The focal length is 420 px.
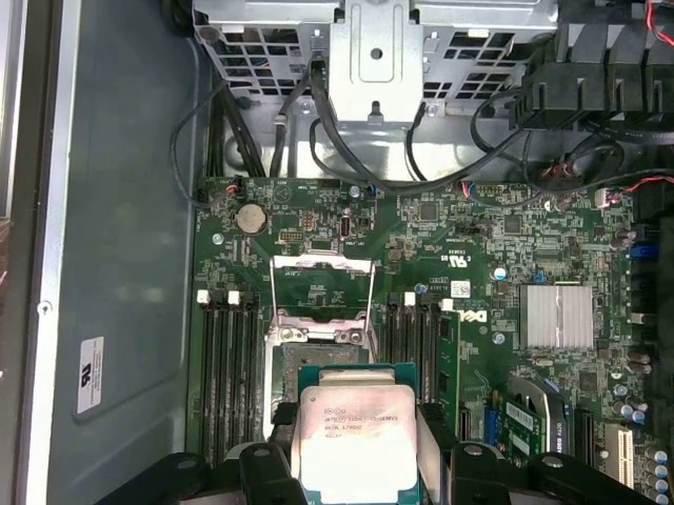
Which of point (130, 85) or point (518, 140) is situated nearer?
point (130, 85)

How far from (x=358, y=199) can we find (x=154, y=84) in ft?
0.47

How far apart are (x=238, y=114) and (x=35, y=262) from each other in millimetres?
196

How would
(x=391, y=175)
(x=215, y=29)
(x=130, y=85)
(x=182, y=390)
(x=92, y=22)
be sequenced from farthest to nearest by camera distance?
1. (x=391, y=175)
2. (x=182, y=390)
3. (x=215, y=29)
4. (x=130, y=85)
5. (x=92, y=22)

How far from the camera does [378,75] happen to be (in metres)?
0.21

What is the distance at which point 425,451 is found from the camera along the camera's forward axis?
5.29 inches

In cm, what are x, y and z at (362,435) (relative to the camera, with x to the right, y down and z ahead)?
(1.0, 6.5, 15.2)

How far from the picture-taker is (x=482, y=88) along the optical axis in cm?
28.5

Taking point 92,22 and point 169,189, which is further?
point 169,189

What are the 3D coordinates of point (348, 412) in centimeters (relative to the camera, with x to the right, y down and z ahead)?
(0.5, 5.8, 15.5)

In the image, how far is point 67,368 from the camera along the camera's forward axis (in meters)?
0.16

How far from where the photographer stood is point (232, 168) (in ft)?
1.02

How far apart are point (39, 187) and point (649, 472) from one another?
37.2 centimetres

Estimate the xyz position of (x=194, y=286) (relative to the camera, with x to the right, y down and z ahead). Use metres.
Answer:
(-0.097, 0.020, 0.290)

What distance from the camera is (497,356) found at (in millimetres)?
283

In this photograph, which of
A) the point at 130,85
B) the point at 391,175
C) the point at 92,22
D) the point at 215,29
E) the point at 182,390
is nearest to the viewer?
the point at 92,22

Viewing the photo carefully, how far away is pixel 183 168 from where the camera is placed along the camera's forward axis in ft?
0.90

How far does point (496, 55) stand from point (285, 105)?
144 millimetres

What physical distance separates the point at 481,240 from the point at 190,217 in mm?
202

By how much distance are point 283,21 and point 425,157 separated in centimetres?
13.8

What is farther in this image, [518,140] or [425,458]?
[518,140]

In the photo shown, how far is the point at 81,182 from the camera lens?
168 mm

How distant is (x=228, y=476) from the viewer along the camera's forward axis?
105mm
